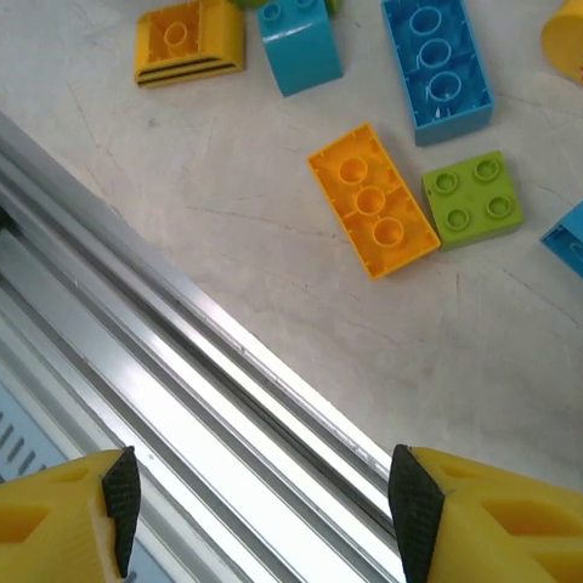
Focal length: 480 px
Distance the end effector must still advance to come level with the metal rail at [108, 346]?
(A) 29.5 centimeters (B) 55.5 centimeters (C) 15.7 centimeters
(C)

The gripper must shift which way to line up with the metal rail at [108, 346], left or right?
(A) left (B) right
(A)

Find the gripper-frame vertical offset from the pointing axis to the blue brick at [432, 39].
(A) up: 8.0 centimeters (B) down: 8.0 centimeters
(A)

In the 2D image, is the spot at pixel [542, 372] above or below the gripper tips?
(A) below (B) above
(B)

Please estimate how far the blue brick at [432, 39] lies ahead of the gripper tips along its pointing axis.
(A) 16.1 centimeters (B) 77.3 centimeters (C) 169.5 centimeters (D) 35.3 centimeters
(A)

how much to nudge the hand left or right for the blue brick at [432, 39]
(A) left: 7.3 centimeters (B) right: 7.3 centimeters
(B)

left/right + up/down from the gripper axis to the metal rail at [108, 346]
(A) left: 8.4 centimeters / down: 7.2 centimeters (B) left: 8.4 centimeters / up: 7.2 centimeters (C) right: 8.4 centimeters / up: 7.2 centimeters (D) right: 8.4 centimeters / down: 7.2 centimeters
(A)

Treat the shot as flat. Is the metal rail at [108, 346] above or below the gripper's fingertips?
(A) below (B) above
(B)

